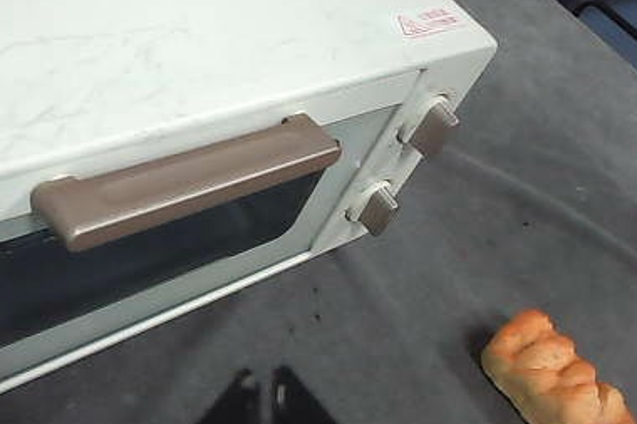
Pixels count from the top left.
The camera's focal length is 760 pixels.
Determine the left-right offset of the bread from the fingertips.
[a] right 189 millimeters
[b] left 189 millimeters
a
Distance the end effector must still advance to draw level with the bread?
[a] 324 millimeters
[b] 186 millimeters
a
